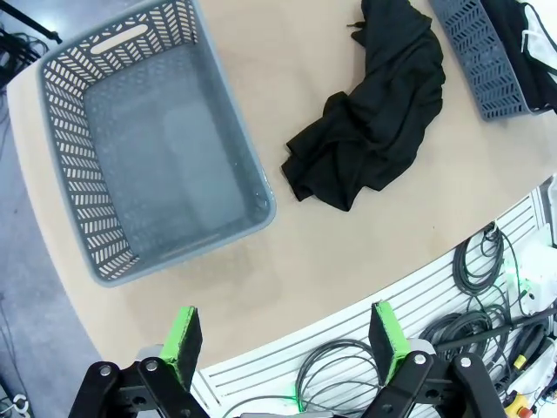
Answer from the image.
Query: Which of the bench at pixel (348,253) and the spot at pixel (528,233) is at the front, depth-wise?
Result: The bench at pixel (348,253), I think.
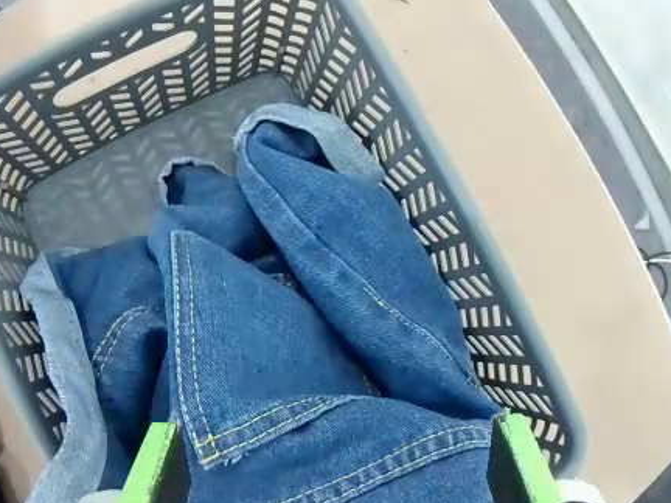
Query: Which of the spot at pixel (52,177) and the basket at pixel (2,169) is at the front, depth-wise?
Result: The basket at pixel (2,169), I think.
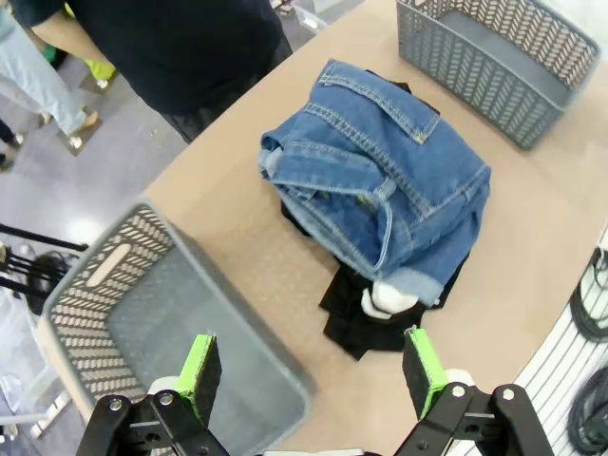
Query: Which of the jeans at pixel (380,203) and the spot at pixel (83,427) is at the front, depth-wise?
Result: The jeans at pixel (380,203), I think.
